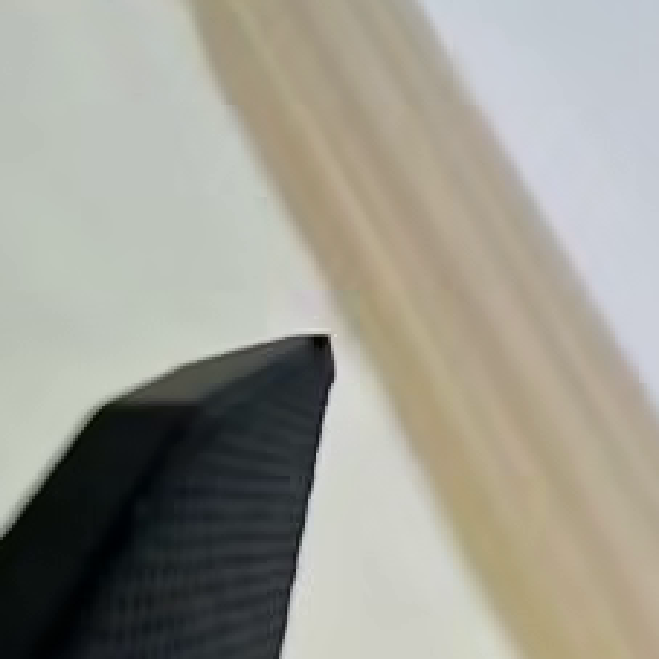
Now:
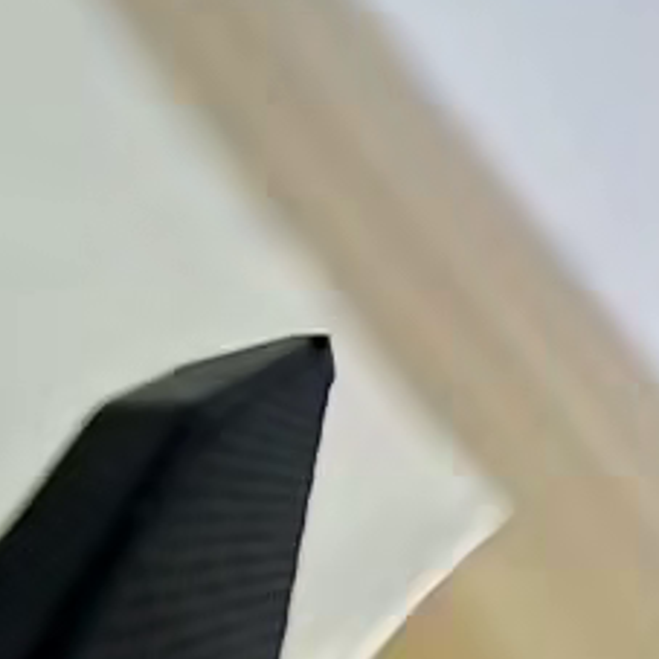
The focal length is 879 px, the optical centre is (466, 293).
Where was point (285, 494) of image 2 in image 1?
on the gripper
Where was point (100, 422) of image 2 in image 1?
on the gripper
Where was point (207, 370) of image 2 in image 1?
on the gripper
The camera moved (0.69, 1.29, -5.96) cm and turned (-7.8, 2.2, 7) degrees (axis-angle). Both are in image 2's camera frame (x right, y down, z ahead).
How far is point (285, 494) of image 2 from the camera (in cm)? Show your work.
Match in image 1: it moves with the camera, so can't triangulate
Estimated depth ≈ 9.1 cm
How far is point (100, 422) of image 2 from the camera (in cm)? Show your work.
Match in image 1: it moves with the camera, so can't triangulate
Estimated depth ≈ 7.0 cm
